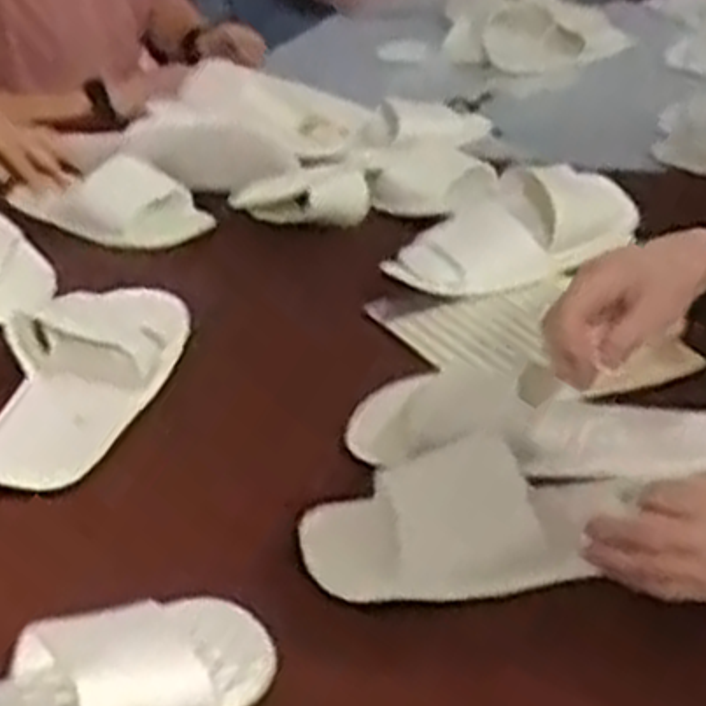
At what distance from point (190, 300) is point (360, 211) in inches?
7.81

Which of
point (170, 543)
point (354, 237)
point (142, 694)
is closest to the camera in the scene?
point (142, 694)

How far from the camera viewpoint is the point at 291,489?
0.933 meters

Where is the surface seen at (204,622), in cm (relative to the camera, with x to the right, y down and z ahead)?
(-8.2, 14.9, 77.6)

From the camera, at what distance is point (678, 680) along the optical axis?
79.4 centimetres

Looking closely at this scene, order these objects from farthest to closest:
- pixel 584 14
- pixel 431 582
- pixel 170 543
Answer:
pixel 584 14
pixel 170 543
pixel 431 582

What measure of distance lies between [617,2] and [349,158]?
38.24 inches

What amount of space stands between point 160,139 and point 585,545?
711mm

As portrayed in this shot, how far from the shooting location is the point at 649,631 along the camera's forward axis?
81.1cm

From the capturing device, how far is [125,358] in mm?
1070

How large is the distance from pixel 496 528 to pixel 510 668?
83 millimetres

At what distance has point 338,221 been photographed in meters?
1.279

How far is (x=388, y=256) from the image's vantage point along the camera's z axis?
1208 millimetres

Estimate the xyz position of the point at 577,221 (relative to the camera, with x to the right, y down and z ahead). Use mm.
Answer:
(210, -123, 1286)

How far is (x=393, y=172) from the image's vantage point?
1.360 metres

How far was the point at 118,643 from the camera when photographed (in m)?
0.744

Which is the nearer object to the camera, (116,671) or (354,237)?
(116,671)

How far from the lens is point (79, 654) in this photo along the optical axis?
0.731m

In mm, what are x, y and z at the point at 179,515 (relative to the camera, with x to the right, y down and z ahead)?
(-115, 108, 930)

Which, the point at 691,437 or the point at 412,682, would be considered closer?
the point at 412,682

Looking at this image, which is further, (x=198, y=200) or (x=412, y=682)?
(x=198, y=200)

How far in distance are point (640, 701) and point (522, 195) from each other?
22.07 inches

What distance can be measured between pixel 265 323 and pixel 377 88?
3.201 ft
